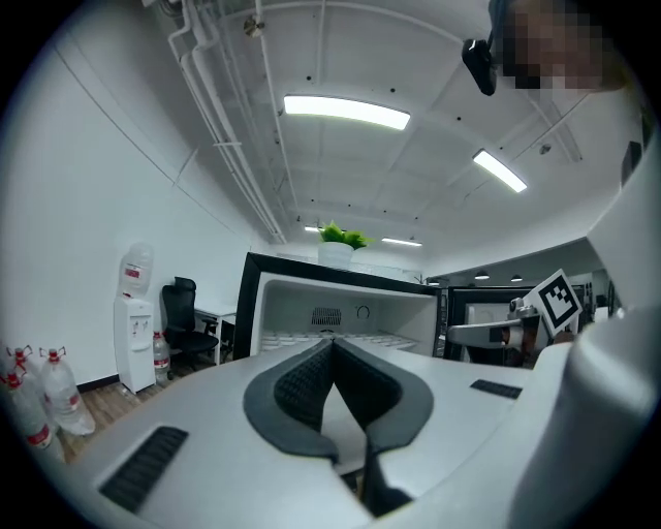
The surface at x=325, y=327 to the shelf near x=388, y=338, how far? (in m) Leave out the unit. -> 0.17
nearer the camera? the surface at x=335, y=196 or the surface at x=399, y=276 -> surface at x=335, y=196
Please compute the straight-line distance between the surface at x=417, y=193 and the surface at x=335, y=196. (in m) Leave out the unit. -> 2.10
